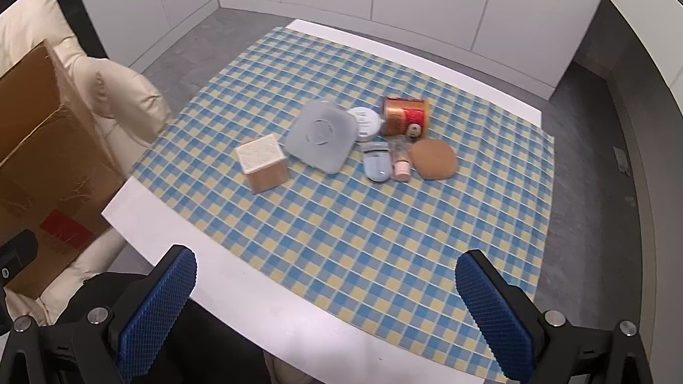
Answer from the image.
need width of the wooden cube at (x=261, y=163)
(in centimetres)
I'd put it at 5.1 cm.
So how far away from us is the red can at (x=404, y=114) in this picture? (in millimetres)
Its depth is about 396 mm.
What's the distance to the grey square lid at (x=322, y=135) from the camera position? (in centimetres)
Looks like 38.8 cm.
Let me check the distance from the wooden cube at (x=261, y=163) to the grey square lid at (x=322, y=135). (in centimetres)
Best guess: 8.6 cm.
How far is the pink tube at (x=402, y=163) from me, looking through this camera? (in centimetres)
Looks like 38.5 cm.
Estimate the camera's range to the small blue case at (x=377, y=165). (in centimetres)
39.1 cm or so.
